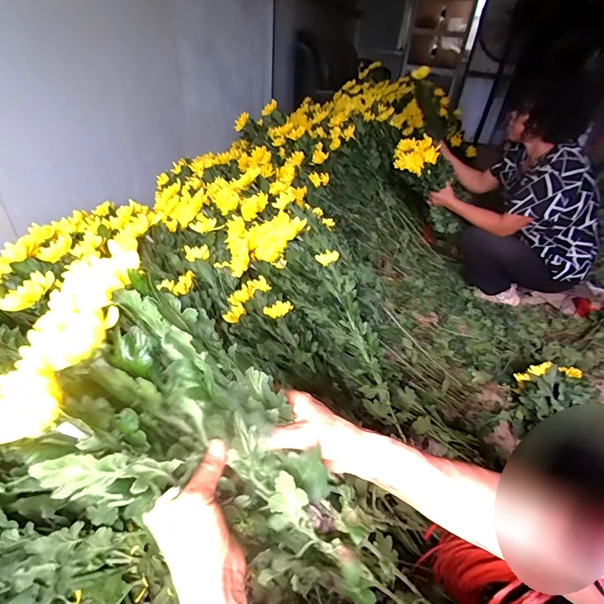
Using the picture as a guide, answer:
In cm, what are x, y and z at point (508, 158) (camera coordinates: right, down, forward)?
(83.0, -57.7, 146.2)

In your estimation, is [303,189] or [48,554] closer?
[48,554]

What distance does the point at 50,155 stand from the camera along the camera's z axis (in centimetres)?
113.7

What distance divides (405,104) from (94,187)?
6.888ft

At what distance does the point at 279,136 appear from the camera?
1441 millimetres

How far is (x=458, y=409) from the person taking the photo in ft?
3.55

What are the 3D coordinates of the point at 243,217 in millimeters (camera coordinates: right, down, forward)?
(-154, -224, 961)

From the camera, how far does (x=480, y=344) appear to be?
52.98 inches

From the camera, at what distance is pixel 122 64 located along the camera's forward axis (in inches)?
52.42

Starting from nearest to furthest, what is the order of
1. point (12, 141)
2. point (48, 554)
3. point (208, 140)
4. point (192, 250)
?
point (48, 554) < point (192, 250) < point (12, 141) < point (208, 140)

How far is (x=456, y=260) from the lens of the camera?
6.022ft

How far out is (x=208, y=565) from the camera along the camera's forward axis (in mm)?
267

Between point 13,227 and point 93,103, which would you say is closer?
point 13,227

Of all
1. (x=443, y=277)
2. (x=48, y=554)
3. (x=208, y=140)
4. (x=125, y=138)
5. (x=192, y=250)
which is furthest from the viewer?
(x=208, y=140)

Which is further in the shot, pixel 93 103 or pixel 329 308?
pixel 93 103

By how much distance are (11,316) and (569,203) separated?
155.8 cm

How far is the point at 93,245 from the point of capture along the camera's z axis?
747 millimetres

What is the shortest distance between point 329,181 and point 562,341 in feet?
3.63

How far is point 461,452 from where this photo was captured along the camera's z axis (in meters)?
0.93

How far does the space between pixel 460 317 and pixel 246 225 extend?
967mm

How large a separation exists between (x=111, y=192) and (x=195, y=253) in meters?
0.78

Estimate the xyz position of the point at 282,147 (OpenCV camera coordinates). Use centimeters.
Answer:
(-7.9, -61.5, 144.7)

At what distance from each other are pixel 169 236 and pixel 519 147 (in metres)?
1.32
